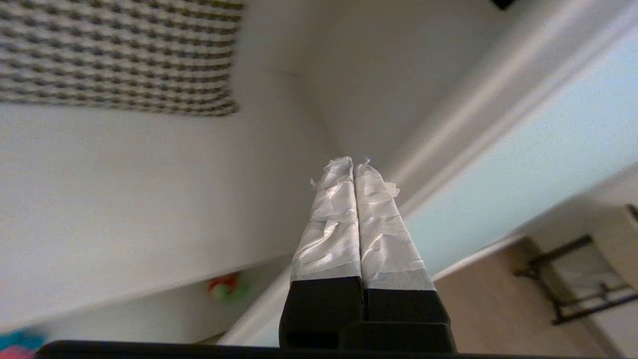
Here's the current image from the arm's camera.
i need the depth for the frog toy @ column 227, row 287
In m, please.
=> roughly 0.868 m
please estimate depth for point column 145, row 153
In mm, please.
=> roughly 556 mm
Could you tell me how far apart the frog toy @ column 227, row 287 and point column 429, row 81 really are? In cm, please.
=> roughly 70.4 cm
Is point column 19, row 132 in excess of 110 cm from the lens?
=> no
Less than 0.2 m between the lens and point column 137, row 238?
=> no
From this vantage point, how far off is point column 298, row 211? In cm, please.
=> roughly 63.6 cm
